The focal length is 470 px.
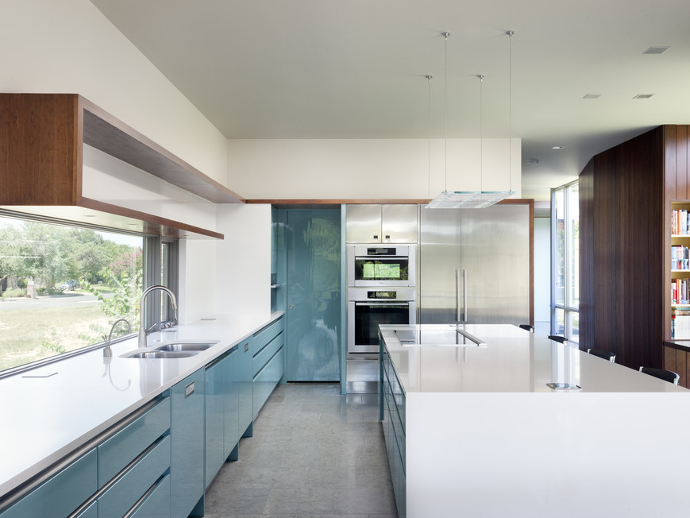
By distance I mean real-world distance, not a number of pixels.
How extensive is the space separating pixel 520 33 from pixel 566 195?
20.5 ft

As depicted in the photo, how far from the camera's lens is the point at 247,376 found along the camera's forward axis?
12.1 ft

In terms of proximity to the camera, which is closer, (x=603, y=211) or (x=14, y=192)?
(x=14, y=192)

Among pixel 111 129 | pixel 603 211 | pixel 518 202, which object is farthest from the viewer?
pixel 603 211

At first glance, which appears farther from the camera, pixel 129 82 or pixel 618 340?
pixel 618 340

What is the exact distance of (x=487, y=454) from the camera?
2026 millimetres

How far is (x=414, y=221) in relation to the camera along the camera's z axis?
5149 millimetres

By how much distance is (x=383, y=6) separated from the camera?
8.97 ft

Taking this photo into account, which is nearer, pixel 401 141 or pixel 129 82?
pixel 129 82

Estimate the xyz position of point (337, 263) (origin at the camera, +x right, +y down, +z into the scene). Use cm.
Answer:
(-8, 5, 580)

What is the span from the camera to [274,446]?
12.1 feet

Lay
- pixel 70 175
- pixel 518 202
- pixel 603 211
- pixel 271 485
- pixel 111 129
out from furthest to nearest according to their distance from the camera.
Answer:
1. pixel 603 211
2. pixel 518 202
3. pixel 271 485
4. pixel 111 129
5. pixel 70 175

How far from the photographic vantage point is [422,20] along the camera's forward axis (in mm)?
2879

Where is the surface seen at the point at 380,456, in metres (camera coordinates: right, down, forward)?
(0.26, 1.45, 3.48)

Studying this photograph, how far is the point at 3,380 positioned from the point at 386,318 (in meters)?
3.65

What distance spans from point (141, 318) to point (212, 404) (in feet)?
2.37

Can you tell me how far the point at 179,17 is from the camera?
2.85 metres

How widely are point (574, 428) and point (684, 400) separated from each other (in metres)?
0.47

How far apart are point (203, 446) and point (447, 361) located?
1433 millimetres

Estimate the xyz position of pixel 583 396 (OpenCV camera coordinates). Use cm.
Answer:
(102, 59, 202)

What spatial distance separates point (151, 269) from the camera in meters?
3.93

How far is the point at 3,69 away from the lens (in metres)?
2.02

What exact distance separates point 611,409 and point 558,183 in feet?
23.9
